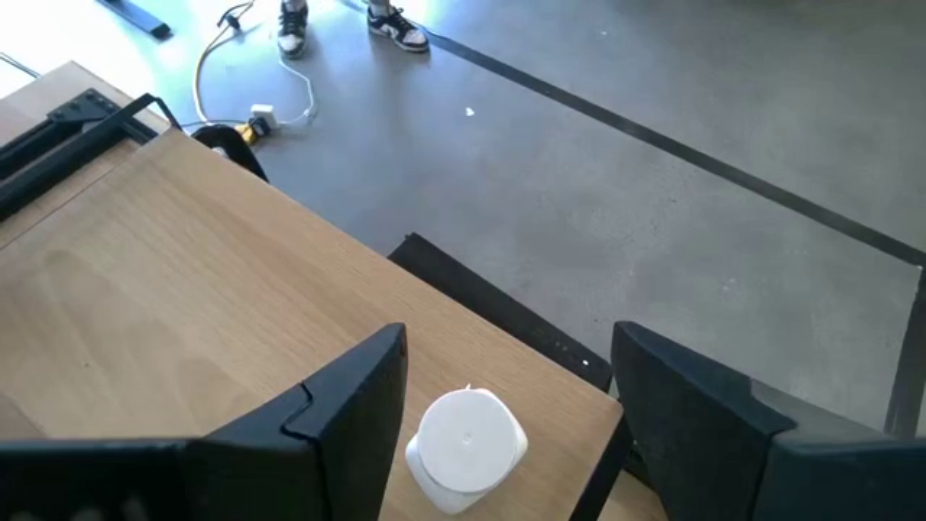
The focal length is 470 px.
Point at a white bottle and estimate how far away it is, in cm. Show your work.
Position in the image: (468, 446)
Opposite edges: (430, 405), (495, 487)
Apparent size = √((495 − 430)² + (487 − 405)²) = 105 px
Real size ≈ 3.9 cm
Depth = focal length × real size ÷ apparent size = 470 × 3.9 ÷ 105 = 17.5 cm
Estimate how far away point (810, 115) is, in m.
1.772
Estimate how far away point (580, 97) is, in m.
1.769
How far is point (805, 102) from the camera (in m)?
1.807
